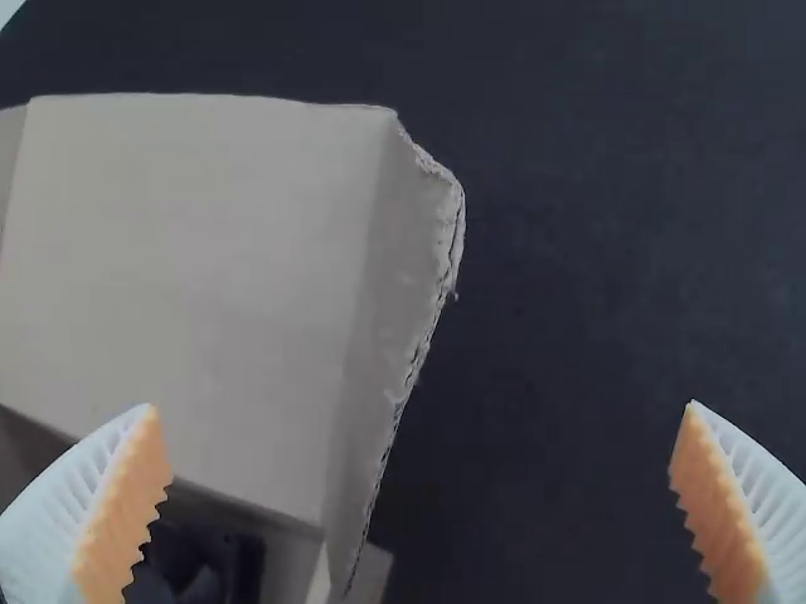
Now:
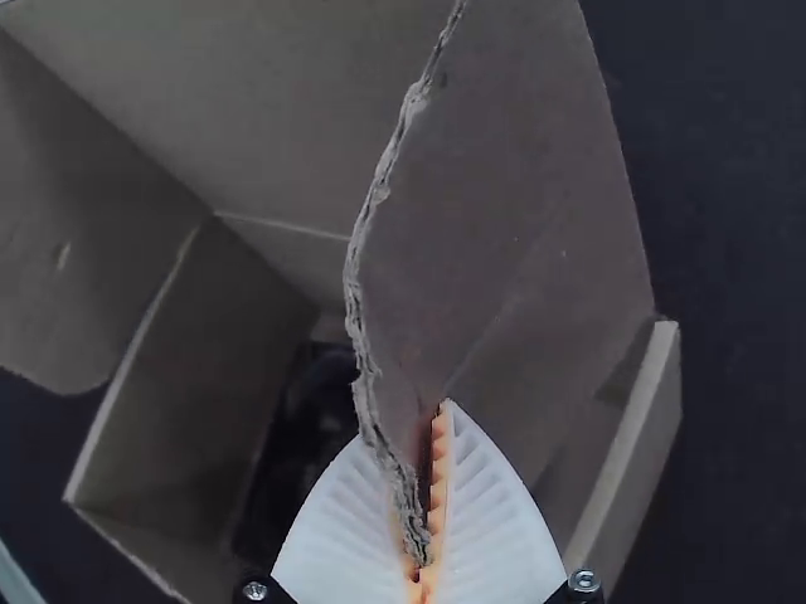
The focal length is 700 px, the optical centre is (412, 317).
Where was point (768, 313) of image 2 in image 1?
[474, 464]
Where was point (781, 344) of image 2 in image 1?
[487, 491]
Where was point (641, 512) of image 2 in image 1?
out of view
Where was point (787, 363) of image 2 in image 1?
[493, 508]
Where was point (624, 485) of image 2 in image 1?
out of view
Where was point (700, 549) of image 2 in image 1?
out of view
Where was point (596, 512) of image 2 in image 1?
out of view
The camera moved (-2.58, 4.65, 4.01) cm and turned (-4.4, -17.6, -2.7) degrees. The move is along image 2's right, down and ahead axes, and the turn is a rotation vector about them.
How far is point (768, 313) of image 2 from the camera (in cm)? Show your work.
Match in image 1: (474, 464)
Lens distortion: too large to triangulate
Depth ≈ 23.8 cm
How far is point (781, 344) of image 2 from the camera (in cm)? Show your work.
Match in image 1: (487, 491)
Lens distortion: too large to triangulate
Depth ≈ 23.1 cm
